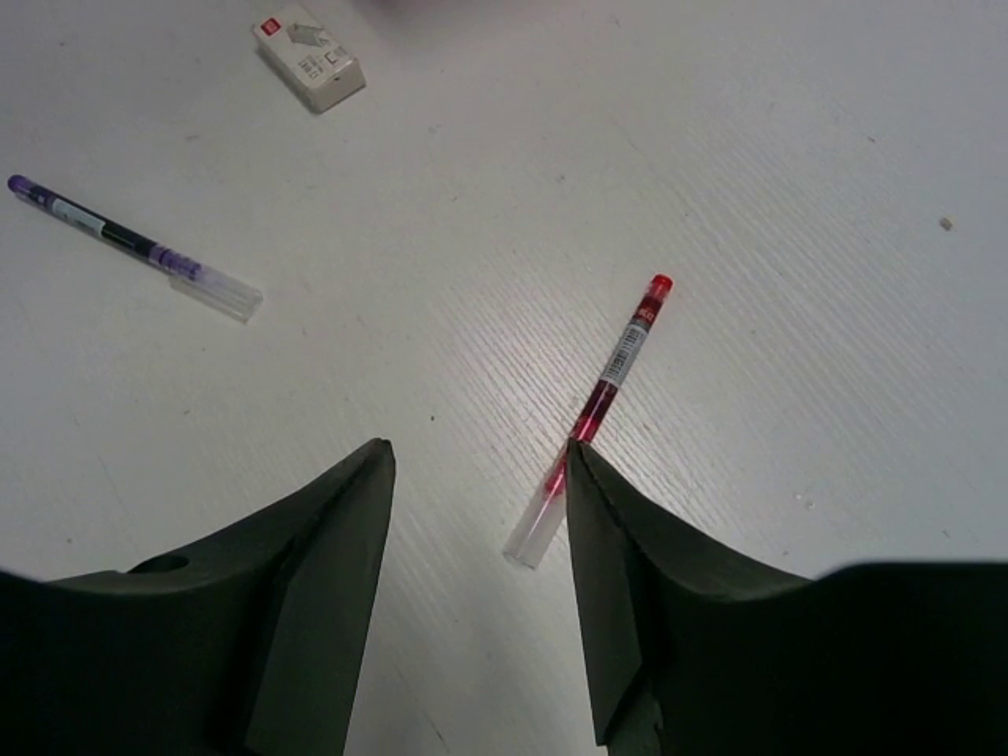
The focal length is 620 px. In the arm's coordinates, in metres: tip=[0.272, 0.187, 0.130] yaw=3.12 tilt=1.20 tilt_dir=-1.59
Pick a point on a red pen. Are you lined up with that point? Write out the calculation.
Red pen: at (529, 539)
Going straight down, the gripper lands at: (489, 511)
Offset right in the image ≈ 0.017 m
Offset up in the image ≈ -0.012 m
Image right, in the arm's axes = (cos(yaw), sin(yaw)) = (cos(3.12), sin(3.12)) = (-1.000, 0.022)
Image up, in the arm's axes = (-sin(yaw), cos(yaw)) = (-0.022, -1.000)
Move = offset right × image right + offset up × image up = 0.017 × (-1.000, 0.022) + (-0.012) × (-0.022, -1.000) = (-0.017, 0.012) m
Goal = tip + move = (0.272, 0.187) + (-0.017, 0.012) = (0.255, 0.199) m
Distance to move = √((-0.017)² + 0.012²) = 0.021 m
Lined up (within 0.02 m)? 0.021 ≥ 0.02, so no
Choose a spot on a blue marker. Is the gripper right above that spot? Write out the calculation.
Blue marker: at (191, 276)
Going straight down, the gripper lands at: (489, 511)
Offset right in the image ≈ -0.140 m
Offset up in the image ≈ 0.106 m
Image right, in the arm's axes = (cos(yaw), sin(yaw)) = (cos(3.12), sin(3.12)) = (-1.000, 0.022)
Image up, in the arm's axes = (-sin(yaw), cos(yaw)) = (-0.022, -1.000)
Move = offset right × image right + offset up × image up = -0.140 × (-1.000, 0.022) + 0.106 × (-0.022, -1.000) = (0.138, -0.109) m
Goal = tip + move = (0.272, 0.187) + (0.138, -0.109) = (0.410, 0.078) m
Distance to move = √(0.138² + (-0.109)²) = 0.176 m
Lined up (within 0.02 m)? 0.176 ≥ 0.02, so no
